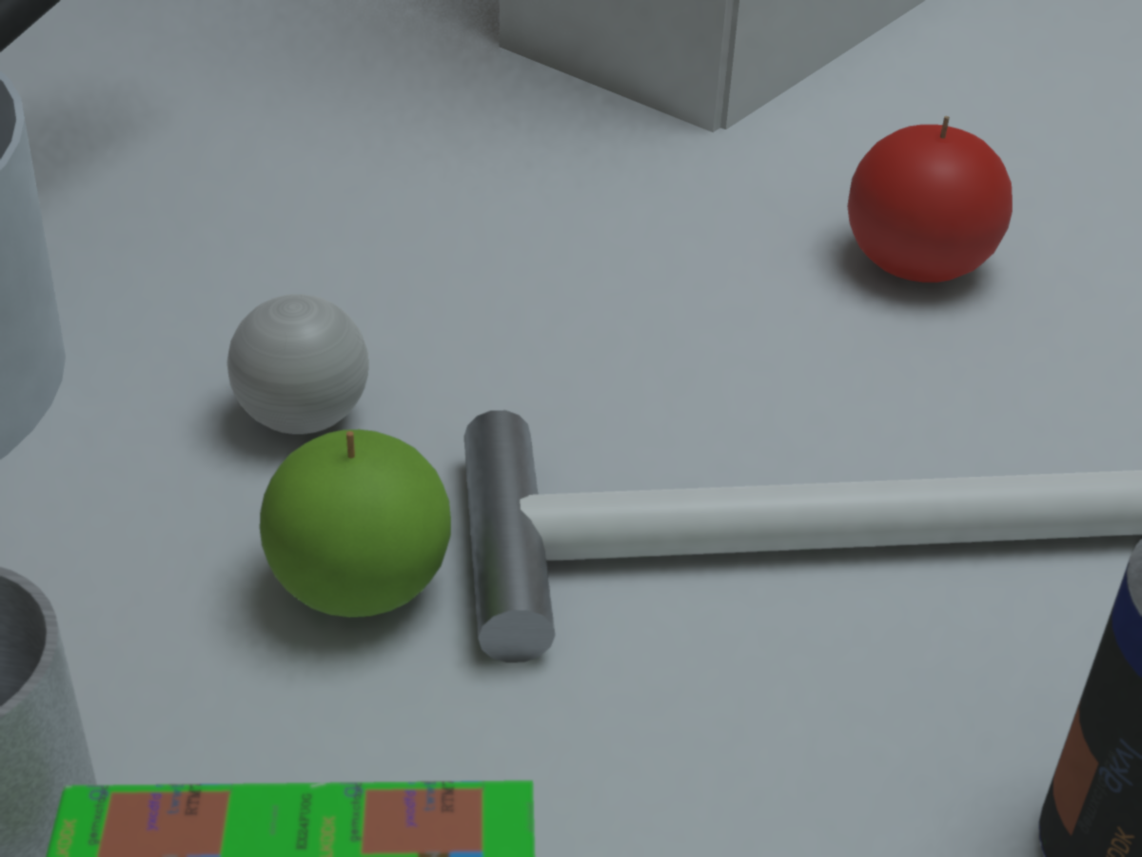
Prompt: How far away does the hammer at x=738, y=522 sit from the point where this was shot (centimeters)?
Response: about 59.9 centimetres

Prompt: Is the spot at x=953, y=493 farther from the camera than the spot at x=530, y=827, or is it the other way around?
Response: the spot at x=953, y=493

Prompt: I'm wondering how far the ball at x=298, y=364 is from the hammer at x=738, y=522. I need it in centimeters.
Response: about 18.0 centimetres

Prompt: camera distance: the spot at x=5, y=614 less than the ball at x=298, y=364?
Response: yep

